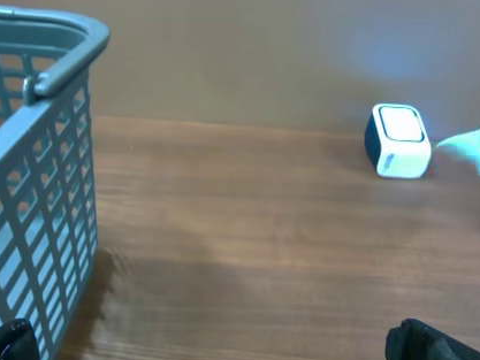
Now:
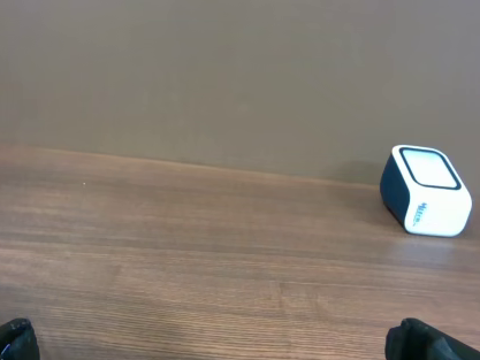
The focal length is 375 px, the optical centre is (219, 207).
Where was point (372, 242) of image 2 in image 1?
[350, 185]
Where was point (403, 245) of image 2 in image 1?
[374, 187]
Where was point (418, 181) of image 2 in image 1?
[389, 136]
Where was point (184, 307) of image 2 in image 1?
[211, 236]
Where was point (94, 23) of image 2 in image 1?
[129, 14]
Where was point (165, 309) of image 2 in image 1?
[198, 237]
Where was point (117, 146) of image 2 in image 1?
[152, 111]
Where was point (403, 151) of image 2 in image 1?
[381, 109]
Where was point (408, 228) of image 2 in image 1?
[379, 173]
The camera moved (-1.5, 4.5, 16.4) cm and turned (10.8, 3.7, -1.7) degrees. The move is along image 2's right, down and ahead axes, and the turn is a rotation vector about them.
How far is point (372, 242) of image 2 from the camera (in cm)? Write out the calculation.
In image 1: (350, 185)
Lens distortion: small
With the camera's turn undone = (350, 185) rotated by (-10.8, -3.7, 1.7) degrees = (324, 259)
Parallax in x = 324 − 372 = -48 px
Pixels from centre = 324 − 219 = 105 px
Depth = (focal length × move right − pixels from centre × move ahead) ÷ parallax = (375 × (-1.5) − 105 × 16.4) ÷ (-48) = (-562.5 − 1722) ÷ (-48) = -2284.5 ÷ (-48) = 47.6 cm
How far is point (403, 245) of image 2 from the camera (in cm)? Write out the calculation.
In image 1: (374, 187)
Lens distortion: small
With the camera's turn undone = (374, 187) rotated by (-10.8, -3.7, 1.7) degrees = (347, 262)
Parallax in x = 347 − 403 = -56 px
Pixels from centre = 347 − 219 = 128 px
Depth = (focal length × move right − pixels from centre × move ahead) ÷ parallax = (375 × (-1.5) − 128 × 16.4) ÷ (-56) = (-562.5 − 2099.2) ÷ (-56) = -2661.7 ÷ (-56) = 47.5 cm
